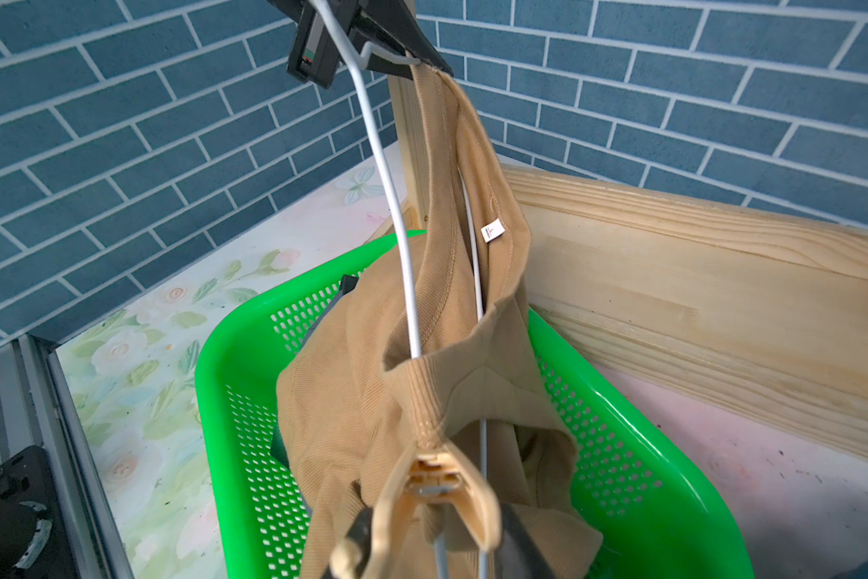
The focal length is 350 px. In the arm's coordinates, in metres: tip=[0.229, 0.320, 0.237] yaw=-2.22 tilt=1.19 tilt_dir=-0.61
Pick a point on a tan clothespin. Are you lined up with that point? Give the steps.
Tan clothespin: at (416, 482)
Going straight down, the gripper lands at: (429, 520)
Gap right in the image ≈ -0.004 m
Gap up in the image ≈ 0.008 m
Image right, in the arm's axes = (cos(yaw), sin(yaw)) = (cos(-2.22), sin(-2.22)) = (-0.605, -0.797)
Image up, in the arm's axes = (-sin(yaw), cos(yaw)) = (0.797, -0.605)
Move = gap right * image right + gap up * image up = -0.004 * (-0.605, -0.797) + 0.008 * (0.797, -0.605) = (0.009, -0.002) m
Goal = tip + move = (0.229, 0.320) + (0.009, -0.002) = (0.238, 0.318) m
Distance to move = sqrt(0.009^2 + (-0.002)^2) = 0.009 m
Lined up (within 0.02 m)? 0.009 < 0.02, so yes
